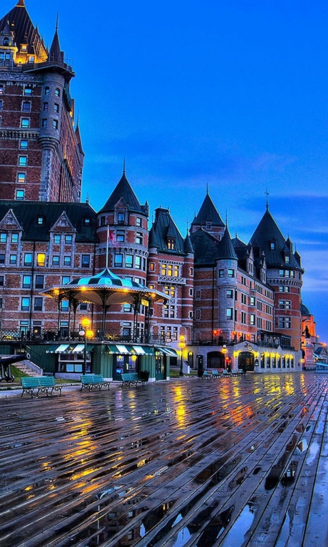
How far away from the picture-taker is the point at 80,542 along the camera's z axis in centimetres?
581

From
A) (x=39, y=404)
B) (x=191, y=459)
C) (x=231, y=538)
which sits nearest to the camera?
(x=231, y=538)

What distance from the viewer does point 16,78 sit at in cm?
7725

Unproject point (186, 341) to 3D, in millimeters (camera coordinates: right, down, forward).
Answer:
(3358, 9972, 76562)

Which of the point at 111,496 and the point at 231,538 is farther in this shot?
the point at 111,496

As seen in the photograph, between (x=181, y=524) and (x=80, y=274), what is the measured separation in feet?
194

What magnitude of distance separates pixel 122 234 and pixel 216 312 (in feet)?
75.1

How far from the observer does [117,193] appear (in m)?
66.1

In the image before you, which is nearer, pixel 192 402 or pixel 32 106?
pixel 192 402

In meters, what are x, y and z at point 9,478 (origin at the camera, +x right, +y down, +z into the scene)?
(-2.55, 3.40, 8.63)

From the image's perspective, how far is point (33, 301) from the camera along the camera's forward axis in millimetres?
63500

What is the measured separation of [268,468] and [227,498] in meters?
2.43

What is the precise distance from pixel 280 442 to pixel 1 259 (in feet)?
187

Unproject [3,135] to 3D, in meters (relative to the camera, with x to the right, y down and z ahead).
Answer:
(-23.45, -20.25, 76.38)

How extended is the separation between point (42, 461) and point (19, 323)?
181 feet

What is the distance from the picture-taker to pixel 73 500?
736 centimetres

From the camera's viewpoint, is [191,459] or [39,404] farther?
[39,404]

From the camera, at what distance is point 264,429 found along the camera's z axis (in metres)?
14.8

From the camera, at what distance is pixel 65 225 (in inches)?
2569

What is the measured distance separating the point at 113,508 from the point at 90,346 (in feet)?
113

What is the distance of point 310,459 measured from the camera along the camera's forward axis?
1055 cm

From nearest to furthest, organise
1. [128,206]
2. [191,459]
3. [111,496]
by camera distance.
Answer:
1. [111,496]
2. [191,459]
3. [128,206]

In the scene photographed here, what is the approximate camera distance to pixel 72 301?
47.3m
